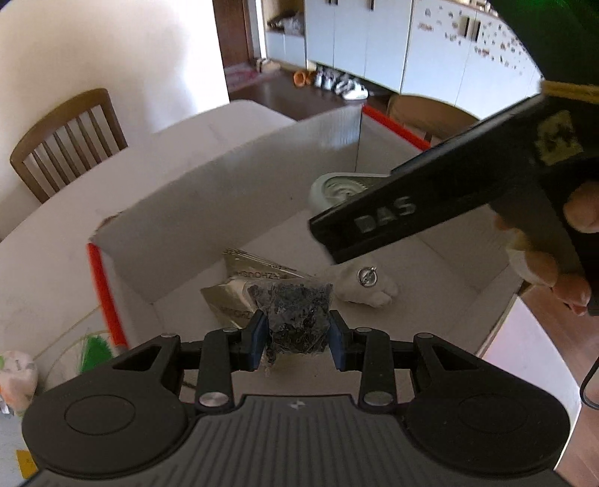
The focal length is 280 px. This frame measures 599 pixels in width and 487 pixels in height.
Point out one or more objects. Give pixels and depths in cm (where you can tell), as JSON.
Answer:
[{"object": "metal ring", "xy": [367, 276]}, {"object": "printed packet", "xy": [15, 378]}, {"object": "dispenser", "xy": [337, 189], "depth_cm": 17.9}]

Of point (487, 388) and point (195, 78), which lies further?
point (195, 78)

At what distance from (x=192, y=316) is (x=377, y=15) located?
206.9 centimetres

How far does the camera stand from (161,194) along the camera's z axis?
18.2 centimetres

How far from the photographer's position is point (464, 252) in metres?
0.24

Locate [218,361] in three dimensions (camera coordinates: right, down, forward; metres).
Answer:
(-0.024, 0.034, 0.079)

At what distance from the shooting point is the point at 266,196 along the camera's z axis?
25.6 cm

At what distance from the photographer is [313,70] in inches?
85.41

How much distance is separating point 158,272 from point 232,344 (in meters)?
0.15

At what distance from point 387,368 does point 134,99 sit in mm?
1230

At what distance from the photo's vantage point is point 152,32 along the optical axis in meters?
0.71

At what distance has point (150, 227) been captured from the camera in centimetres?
19.1

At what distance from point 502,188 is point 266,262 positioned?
20.0 centimetres

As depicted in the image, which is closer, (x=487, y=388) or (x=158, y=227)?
(x=487, y=388)

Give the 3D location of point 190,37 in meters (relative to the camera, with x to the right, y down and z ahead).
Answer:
(-0.434, -0.863, 0.836)

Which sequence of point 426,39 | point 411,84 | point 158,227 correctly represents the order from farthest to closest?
1. point 411,84
2. point 426,39
3. point 158,227

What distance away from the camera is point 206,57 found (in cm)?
95.3

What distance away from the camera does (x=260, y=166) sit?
22.9 centimetres
